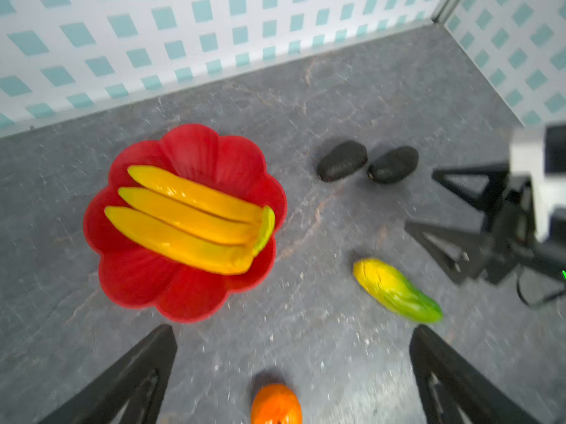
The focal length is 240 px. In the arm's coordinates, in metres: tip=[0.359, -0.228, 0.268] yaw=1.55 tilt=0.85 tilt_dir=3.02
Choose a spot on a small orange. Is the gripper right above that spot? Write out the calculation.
Small orange: at (276, 408)
Where the gripper would land: (266, 315)
Offset right in the picture ≈ 0.014 m
Offset up in the picture ≈ -0.090 m
Picture right, in the arm's axes = (cos(yaw), sin(yaw)) = (cos(1.55), sin(1.55)) = (0.021, 1.000)
Picture up, in the arm's axes = (-sin(yaw), cos(yaw)) = (-1.000, 0.021)
Move = offset right * picture right + offset up * picture up = 0.014 * (0.021, 1.000) + (-0.090) * (-1.000, 0.021) = (0.090, 0.012) m
Goal = tip + move = (0.359, -0.228) + (0.090, 0.012) = (0.449, -0.216) m
Distance to move = sqrt(0.090^2 + 0.012^2) = 0.091 m
Lined up (within 0.02 m)? 0.091 >= 0.02, so no
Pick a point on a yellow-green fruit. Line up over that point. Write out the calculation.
Yellow-green fruit: at (380, 278)
Where the gripper would land: (266, 315)
Offset right in the picture ≈ 0.153 m
Offset up in the picture ≈ 0.044 m
Picture right, in the arm's axes = (cos(yaw), sin(yaw)) = (cos(1.55), sin(1.55)) = (0.021, 1.000)
Picture up, in the arm's axes = (-sin(yaw), cos(yaw)) = (-1.000, 0.021)
Move = offset right * picture right + offset up * picture up = 0.153 * (0.021, 1.000) + 0.044 * (-1.000, 0.021) = (-0.041, 0.154) m
Goal = tip + move = (0.359, -0.228) + (-0.041, 0.154) = (0.318, -0.074) m
Distance to move = sqrt((-0.041)^2 + 0.154^2) = 0.159 m
Lined up already (within 0.02 m)? 0.159 >= 0.02, so no
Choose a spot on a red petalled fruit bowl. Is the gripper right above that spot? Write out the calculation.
Red petalled fruit bowl: at (142, 278)
Where the gripper would land: (266, 315)
Offset right in the picture ≈ -0.161 m
Offset up in the picture ≈ 0.043 m
Picture right, in the arm's axes = (cos(yaw), sin(yaw)) = (cos(1.55), sin(1.55)) = (0.021, 1.000)
Picture up, in the arm's axes = (-sin(yaw), cos(yaw)) = (-1.000, 0.021)
Move = offset right * picture right + offset up * picture up = -0.161 * (0.021, 1.000) + 0.043 * (-1.000, 0.021) = (-0.046, -0.160) m
Goal = tip + move = (0.359, -0.228) + (-0.046, -0.160) = (0.313, -0.388) m
Distance to move = sqrt((-0.046)^2 + (-0.160)^2) = 0.166 m
Lined up (within 0.02 m)? 0.166 >= 0.02, so no
